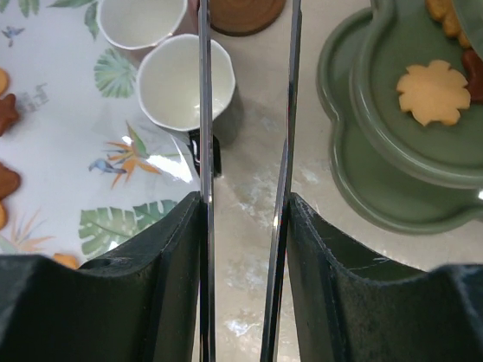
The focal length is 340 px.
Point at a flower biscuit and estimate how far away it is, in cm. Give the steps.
Pixel: (432, 92)
Endpoints: (399, 102), (466, 87)
Size in the image = sqrt((466 - 399)**2 + (102 - 87)**2) = 69 px
Real size ~ 4.3 cm
Depth = focal length * real size / size in the image = 340 * 4.3 / 69 = 21.2 cm
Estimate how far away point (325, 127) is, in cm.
36.8
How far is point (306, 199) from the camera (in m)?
0.35
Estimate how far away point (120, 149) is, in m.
0.38
